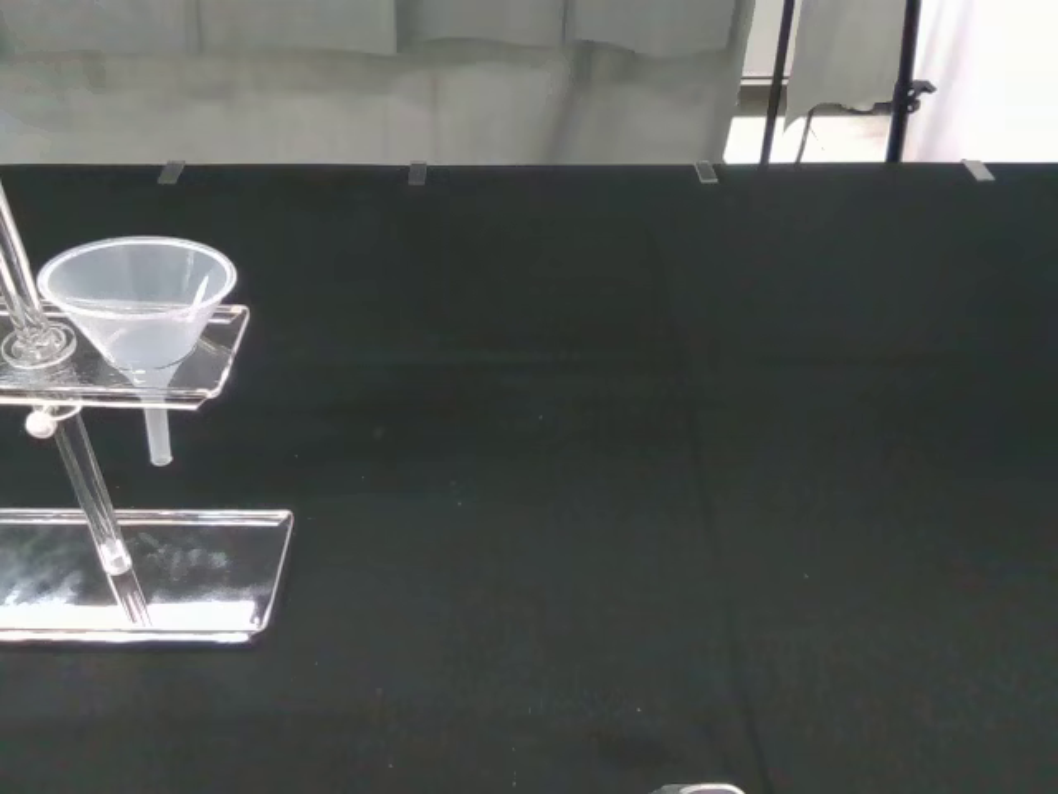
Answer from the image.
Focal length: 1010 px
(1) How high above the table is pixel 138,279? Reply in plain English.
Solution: Measured up from the table, pixel 138,279 is at 205mm.
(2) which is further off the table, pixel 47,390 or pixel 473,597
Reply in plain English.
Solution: The one that's higher is pixel 47,390.
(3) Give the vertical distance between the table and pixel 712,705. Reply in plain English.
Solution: Relative to the table, the height of pixel 712,705 is 0mm.
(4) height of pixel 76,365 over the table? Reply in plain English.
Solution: Pixel 76,365 is 179mm above the table.
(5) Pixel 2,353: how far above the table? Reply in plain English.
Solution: Pixel 2,353 is 180mm above the table.
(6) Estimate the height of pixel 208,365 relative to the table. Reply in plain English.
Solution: Relative to the table, the height of pixel 208,365 is 180mm.
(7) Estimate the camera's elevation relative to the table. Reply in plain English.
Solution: The lens's height over the table is 495mm.
